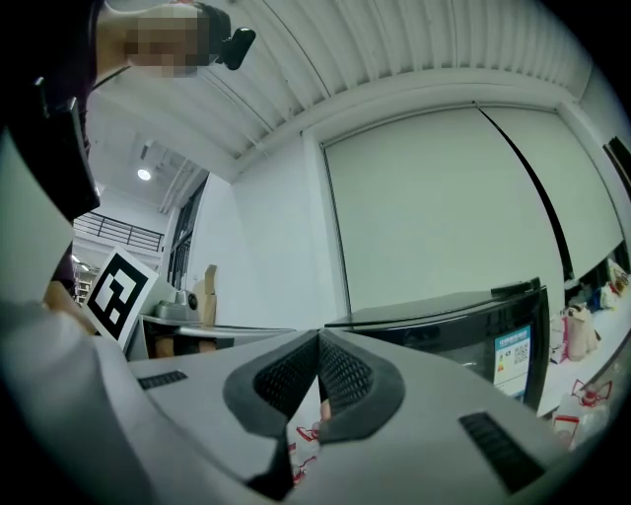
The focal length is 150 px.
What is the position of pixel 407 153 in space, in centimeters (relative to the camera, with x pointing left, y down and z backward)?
(-69.9, -78.2, -93.2)

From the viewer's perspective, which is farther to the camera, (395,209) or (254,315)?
(254,315)

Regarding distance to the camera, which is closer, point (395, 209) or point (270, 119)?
point (395, 209)

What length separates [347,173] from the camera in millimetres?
1120

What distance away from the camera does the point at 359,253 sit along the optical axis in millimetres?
929

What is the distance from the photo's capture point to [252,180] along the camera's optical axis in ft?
4.71

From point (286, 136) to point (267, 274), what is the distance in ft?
4.54

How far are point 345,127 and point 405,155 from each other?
66.6cm

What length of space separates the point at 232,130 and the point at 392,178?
1703 mm

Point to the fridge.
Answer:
(462,324)

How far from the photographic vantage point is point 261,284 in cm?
106.8

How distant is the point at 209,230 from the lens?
1692 mm

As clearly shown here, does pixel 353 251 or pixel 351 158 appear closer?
pixel 353 251

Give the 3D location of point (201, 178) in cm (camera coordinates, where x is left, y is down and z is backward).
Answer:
(313.7, -202.7, -314.9)

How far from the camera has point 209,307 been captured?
1.31m

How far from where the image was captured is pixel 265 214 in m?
1.20

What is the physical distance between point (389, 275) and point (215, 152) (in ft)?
6.96

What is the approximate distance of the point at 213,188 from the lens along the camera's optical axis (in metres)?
1.99
